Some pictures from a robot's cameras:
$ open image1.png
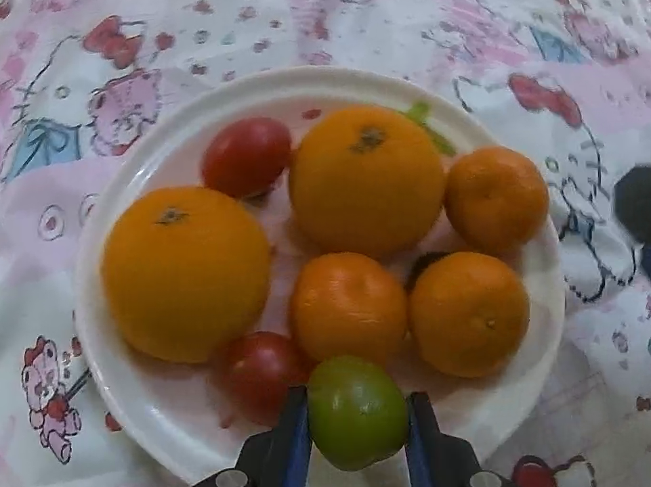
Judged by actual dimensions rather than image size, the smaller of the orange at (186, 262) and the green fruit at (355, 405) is the green fruit.
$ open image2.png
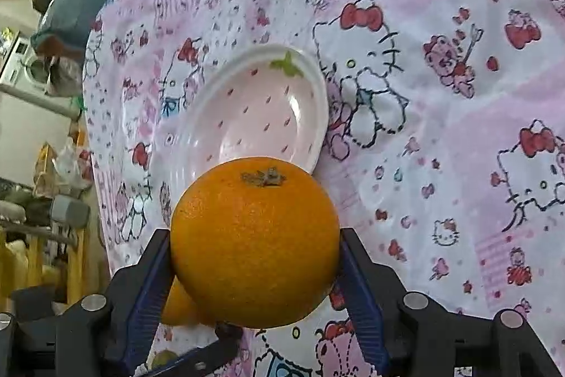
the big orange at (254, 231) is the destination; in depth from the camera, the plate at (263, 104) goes closer
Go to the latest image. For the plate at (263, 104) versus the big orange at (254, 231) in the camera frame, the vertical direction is up.
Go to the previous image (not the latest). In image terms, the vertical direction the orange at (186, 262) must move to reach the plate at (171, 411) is down.
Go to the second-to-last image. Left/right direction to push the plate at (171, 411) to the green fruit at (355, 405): right.
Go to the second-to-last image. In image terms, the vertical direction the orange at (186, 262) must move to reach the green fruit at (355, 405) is down.
